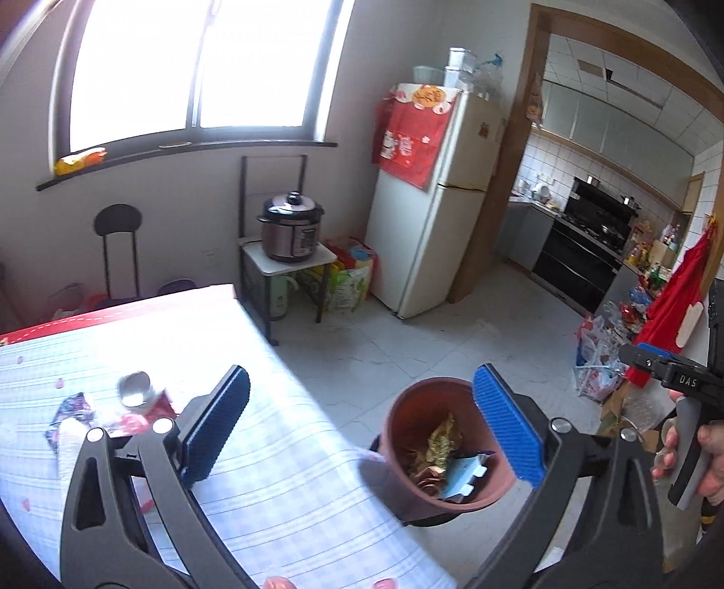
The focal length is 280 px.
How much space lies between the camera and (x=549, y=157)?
2570 mm

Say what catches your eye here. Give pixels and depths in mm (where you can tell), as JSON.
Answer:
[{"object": "checked tablecloth", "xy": [280, 475], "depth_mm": 260}, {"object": "crushed can", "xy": [134, 389], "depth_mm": 210}, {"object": "bin", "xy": [407, 417], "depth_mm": 467}, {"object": "dark wrapper", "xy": [70, 408]}]

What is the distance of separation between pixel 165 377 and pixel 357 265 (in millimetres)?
1348

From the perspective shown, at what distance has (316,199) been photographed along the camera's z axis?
1.548 m

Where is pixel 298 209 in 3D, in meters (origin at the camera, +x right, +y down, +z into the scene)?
(-0.267, -0.335, 1.102)

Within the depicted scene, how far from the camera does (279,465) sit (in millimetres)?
270

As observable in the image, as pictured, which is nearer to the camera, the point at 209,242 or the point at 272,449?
the point at 272,449

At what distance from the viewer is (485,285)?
2.358m

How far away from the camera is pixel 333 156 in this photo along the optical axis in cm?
144.7

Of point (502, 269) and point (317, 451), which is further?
point (502, 269)

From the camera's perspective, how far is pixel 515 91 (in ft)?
3.824

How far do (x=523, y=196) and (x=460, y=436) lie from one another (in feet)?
9.712

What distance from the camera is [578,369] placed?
152.8 centimetres

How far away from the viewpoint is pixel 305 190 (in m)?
1.468

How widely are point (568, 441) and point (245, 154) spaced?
1.412 meters

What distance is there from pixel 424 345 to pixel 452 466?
3.688 ft

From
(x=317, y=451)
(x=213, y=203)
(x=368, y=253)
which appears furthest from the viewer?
(x=368, y=253)

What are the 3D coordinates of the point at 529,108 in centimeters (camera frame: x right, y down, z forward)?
(102.4, -111.6, 121.5)
